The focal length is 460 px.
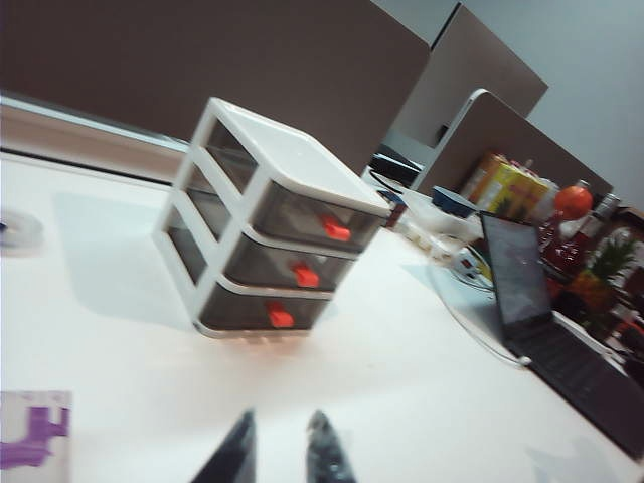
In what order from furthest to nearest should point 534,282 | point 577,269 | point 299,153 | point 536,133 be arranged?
point 536,133 → point 577,269 → point 534,282 → point 299,153

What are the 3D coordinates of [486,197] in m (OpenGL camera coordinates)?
(0.388, 0.112, -1.139)

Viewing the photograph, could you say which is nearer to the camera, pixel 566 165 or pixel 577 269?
pixel 577 269

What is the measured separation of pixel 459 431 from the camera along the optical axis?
1.527ft

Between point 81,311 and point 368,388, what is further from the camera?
point 368,388

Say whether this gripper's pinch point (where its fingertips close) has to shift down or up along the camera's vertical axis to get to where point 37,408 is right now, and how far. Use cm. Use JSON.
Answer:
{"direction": "down", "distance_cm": 5.8}

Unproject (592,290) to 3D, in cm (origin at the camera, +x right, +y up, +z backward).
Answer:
(59.9, -10.9, -105.2)

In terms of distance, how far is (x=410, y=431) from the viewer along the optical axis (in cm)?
42.4

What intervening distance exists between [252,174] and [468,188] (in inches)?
36.86

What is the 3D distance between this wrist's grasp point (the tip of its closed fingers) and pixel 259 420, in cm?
26.9

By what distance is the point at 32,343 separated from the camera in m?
0.300

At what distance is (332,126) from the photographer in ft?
2.792

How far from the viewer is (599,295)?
104.5cm

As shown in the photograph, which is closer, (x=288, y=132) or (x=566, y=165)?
(x=288, y=132)

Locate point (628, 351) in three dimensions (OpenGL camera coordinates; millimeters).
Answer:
(659, -241, -1015)

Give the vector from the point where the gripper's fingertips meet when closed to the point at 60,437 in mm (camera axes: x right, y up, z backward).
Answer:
(-142, -71, -162)

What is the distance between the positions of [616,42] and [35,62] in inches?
82.13

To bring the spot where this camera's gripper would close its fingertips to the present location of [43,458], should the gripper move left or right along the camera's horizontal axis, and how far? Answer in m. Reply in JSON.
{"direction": "left", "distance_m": 0.143}

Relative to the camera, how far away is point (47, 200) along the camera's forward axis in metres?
0.444

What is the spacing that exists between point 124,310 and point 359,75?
607mm

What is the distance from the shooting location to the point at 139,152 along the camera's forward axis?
2.149 ft

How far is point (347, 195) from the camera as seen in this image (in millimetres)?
382

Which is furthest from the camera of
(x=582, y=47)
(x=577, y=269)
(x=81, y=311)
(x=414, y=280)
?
(x=582, y=47)

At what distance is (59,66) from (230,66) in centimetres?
22.2

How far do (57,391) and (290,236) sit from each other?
0.621 feet

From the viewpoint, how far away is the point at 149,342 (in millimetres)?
353

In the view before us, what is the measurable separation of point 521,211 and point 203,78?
2.756ft
